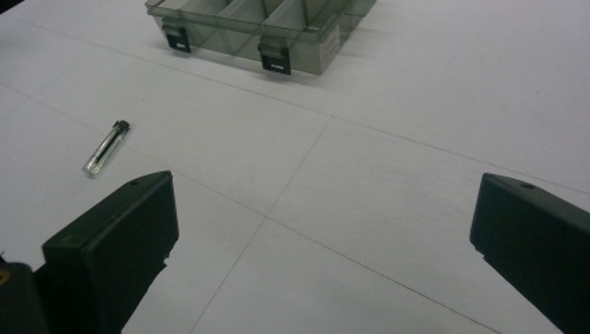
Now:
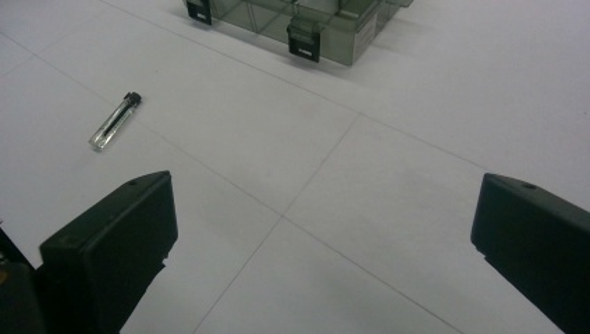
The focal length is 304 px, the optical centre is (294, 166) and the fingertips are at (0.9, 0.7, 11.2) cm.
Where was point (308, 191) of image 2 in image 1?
[289, 191]
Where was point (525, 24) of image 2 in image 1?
[476, 21]
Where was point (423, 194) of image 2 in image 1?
[396, 181]
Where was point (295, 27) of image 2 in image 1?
[265, 45]
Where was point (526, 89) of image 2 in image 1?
[483, 78]
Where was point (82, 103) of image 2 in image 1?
[75, 136]
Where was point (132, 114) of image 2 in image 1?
[122, 140]
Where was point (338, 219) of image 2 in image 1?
[319, 213]
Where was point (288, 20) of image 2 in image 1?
[258, 39]
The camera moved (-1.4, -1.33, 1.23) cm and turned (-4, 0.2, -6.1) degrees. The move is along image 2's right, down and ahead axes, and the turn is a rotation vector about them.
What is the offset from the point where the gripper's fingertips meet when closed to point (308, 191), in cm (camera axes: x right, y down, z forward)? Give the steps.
Match in image 1: (289, 191)
Lens distortion: small
Without the rotation = (289, 191) rotated by (4, -0.2, 6.1) degrees = (286, 169)
Parallax in x = 286 - 308 = -22 px
Pixels from centre = 286 - 294 = -8 px
Depth = (focal length · move right - pixels from centre · move ahead) / parallax = (304 · (-1.4) - (-8) · 1.23) / (-22) = (-425.6 - (-9.84)) / (-22) = -415.76 / (-22) = 18.9 cm
Right of the camera = (x - centre x) · depth / focal length = (308 - 294) · 18.9 / 304 = 0.9 cm
Down from the camera = (y - centre y) · depth / focal length = (191 - 166) · 18.9 / 304 = 1.6 cm
Offset = (right, down, depth) - fingertips = (0.9, 1.6, 18.9) - (0.9, 0.7, 11.2) = (0.0, 0.9, 7.7) cm
Between the fingers? no
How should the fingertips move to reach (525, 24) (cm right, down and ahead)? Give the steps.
Match in image 1: (476, 21)
Lens distortion: small
Without the rotation = (476, 21) rotated by (4, -0.2, 6.1) degrees = (497, 16)
Parallax in x = 497 - 525 = -28 px
Pixels from centre = 497 - 294 = 203 px
Depth = (focal length · move right - pixels from centre · move ahead) / parallax = (304 · (-1.4) - 203 · 1.23) / (-28) = (-425.6 - 249.69) / (-28) = -675.29 / (-28) = 24.1 cm
Right of the camera ≈ 18.5 cm
Down from the camera ≈ -11.4 cm
Offset = (right, down, depth) - fingertips = (18.5, -11.4, 24.1) - (0.9, 0.7, 11.2) = (17.6, -12.1, 12.9) cm
Between the fingers? no
